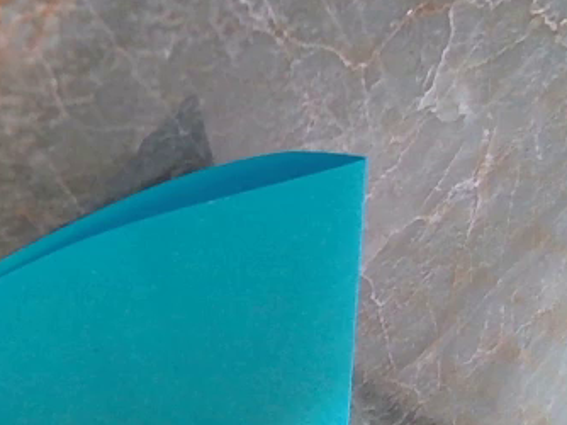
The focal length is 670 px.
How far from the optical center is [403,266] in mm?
108

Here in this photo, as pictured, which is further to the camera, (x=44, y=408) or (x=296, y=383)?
(x=296, y=383)

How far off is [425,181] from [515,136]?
0.025 metres

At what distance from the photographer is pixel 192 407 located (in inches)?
3.07

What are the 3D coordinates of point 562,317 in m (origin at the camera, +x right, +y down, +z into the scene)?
(0.070, 0.027, 0.178)

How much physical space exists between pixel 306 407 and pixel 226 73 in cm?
5.1

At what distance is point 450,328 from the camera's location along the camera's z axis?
131 mm

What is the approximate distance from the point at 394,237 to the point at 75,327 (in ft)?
0.180

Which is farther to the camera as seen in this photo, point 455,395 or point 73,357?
point 455,395

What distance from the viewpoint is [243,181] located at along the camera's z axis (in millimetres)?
72

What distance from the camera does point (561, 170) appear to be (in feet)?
0.454

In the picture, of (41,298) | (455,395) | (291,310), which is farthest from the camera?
(455,395)

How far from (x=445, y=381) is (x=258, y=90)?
0.090 m

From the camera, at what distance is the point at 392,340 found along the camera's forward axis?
0.115 metres

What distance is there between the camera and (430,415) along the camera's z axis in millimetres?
141

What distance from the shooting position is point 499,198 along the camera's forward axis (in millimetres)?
124

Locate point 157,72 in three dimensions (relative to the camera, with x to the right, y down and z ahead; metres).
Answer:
(-0.012, -0.013, 0.061)

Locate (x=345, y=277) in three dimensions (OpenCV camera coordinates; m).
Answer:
(0.008, 0.009, 0.090)

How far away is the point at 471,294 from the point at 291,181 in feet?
0.222

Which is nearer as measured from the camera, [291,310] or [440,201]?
[291,310]

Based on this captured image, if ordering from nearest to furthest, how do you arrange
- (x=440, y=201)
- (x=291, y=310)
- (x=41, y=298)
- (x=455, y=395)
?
(x=41, y=298) → (x=291, y=310) → (x=440, y=201) → (x=455, y=395)

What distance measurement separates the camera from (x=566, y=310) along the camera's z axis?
0.584 feet
